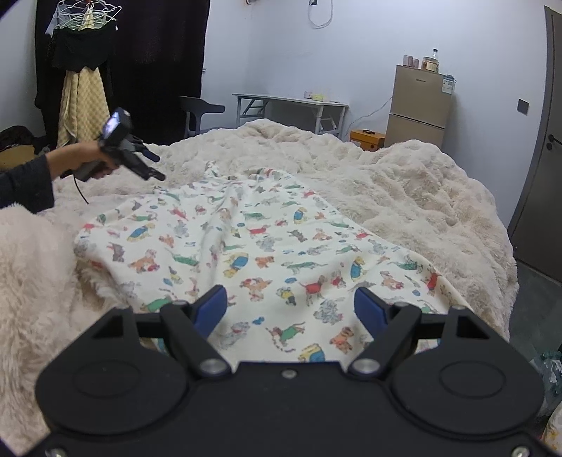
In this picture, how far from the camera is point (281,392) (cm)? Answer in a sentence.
From the lens, point (281,392) is about 4.9 cm away.
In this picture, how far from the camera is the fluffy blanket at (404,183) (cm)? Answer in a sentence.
From the lens, the fluffy blanket at (404,183) is about 59.6 cm away.
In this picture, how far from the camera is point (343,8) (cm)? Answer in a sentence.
From the lens, point (343,8) is about 165.6 cm away.
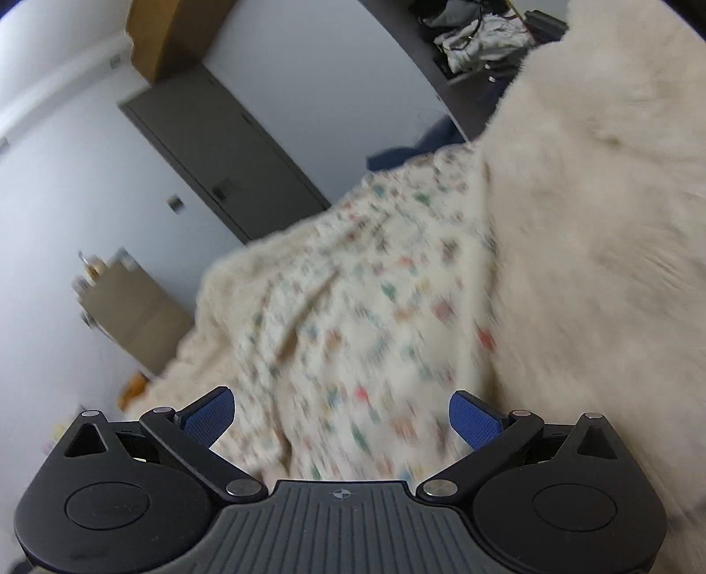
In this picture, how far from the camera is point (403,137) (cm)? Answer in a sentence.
From the lens, point (403,137) is about 182.3 cm away.
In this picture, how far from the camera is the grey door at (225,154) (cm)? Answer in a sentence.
From the lens, the grey door at (225,154) is about 212.7 cm away.
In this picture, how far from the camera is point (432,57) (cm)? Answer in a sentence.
From the lens, point (432,57) is about 105.8 cm away.
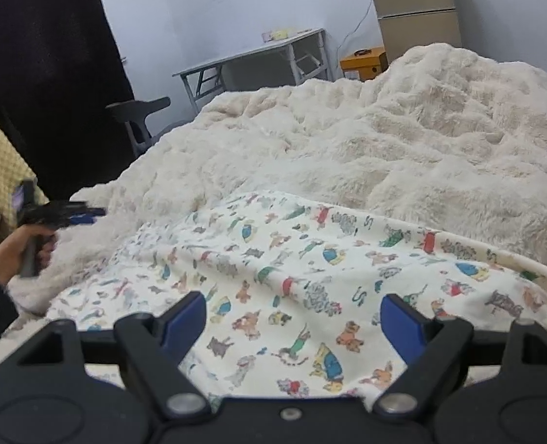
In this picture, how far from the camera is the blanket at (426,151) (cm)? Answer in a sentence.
From the lens, the blanket at (426,151) is about 48.3 cm away.
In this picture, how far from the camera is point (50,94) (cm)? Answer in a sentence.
From the lens, point (50,94) is about 185.5 cm away.
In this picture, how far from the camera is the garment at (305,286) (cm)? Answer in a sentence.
From the lens, the garment at (305,286) is about 24.6 cm away.
